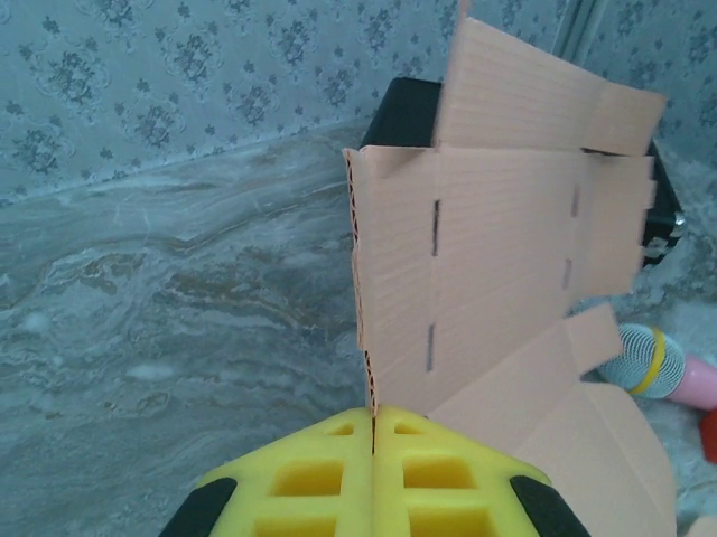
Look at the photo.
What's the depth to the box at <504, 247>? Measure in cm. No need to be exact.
about 19 cm
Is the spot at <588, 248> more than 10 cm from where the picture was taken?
yes
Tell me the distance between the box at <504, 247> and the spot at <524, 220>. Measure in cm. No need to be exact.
about 2 cm
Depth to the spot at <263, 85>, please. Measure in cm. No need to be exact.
about 52 cm
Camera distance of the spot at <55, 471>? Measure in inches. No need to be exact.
about 11 in
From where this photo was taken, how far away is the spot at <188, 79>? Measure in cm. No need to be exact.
about 47 cm
